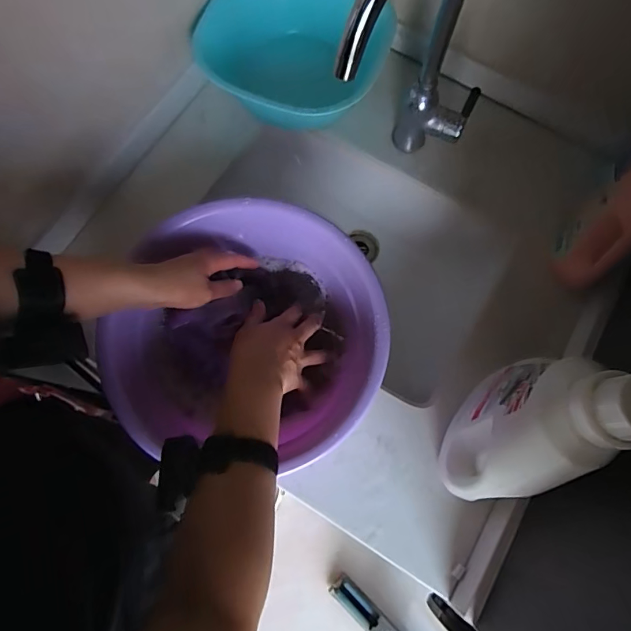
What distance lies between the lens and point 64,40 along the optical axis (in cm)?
51.0

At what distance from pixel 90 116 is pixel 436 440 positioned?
1.986 feet

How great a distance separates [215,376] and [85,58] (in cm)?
42.0

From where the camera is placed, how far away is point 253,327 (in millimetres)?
512

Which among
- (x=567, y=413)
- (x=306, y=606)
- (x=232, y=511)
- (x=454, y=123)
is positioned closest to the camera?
(x=232, y=511)

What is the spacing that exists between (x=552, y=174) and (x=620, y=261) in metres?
0.232

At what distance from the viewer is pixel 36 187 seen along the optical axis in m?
0.556

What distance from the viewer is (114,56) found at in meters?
0.573

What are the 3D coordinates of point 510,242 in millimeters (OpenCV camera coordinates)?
(341, -128, 770)

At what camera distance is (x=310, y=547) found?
4.154 feet

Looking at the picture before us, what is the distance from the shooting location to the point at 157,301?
0.459 m

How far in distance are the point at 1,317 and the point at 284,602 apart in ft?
3.834

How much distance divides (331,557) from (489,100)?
1.191m

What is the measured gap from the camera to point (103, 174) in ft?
2.051

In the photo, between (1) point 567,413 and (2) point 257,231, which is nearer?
(1) point 567,413

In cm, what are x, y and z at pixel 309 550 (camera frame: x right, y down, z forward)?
(-1.7, 67.8, 126.4)

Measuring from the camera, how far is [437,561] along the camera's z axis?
533 mm

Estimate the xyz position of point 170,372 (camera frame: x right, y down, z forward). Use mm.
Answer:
(-185, 73, 558)

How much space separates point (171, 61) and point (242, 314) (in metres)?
0.397

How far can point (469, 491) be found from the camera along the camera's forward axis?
0.465 metres

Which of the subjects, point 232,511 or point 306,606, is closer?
point 232,511

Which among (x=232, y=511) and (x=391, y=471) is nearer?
(x=232, y=511)

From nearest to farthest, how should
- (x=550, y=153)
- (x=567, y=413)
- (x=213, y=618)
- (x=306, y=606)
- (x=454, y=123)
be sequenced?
(x=213, y=618) < (x=567, y=413) < (x=454, y=123) < (x=550, y=153) < (x=306, y=606)
